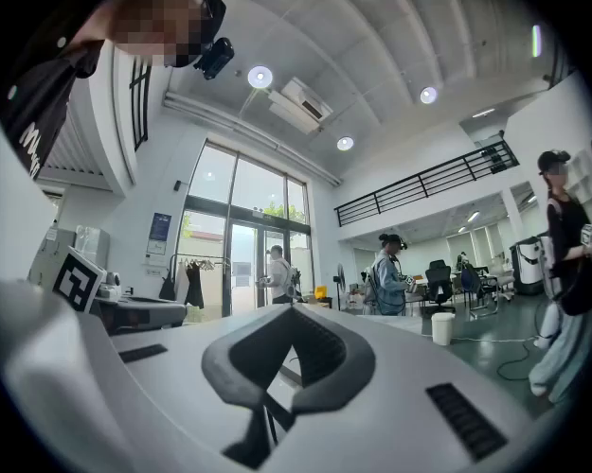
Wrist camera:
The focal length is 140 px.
<question>How far is the spot at pixel (x=389, y=121) from me, looking through this camera, in metres?</question>
<answer>approx. 3.54 m</answer>
<question>What's the 3D distance the spot at pixel (x=399, y=228) to the spot at pixel (x=407, y=195), in metres?</question>
<answer>approx. 1.18 m</answer>
<question>Please determine how far apart the spot at pixel (x=339, y=283) and the spot at pixel (x=292, y=162) are. Measure in metres.</question>
<answer>approx. 3.84 m</answer>
<question>How do the spot at pixel (x=308, y=138) and the spot at pixel (x=251, y=149) compare, which is closer to the camera?</question>
<answer>the spot at pixel (x=251, y=149)</answer>
<question>Would the spot at pixel (x=399, y=228) be farther from the viewpoint than the spot at pixel (x=339, y=283)?</question>
<answer>yes</answer>
<question>What's the distance to the spot at pixel (x=292, y=162) from the camera position, in metres?</question>
<answer>approx. 4.22 m</answer>
<question>What distance is there between the spot at pixel (x=389, y=121) and the spot at pixel (x=251, y=149), in metres?</question>
<answer>approx. 4.71 m</answer>
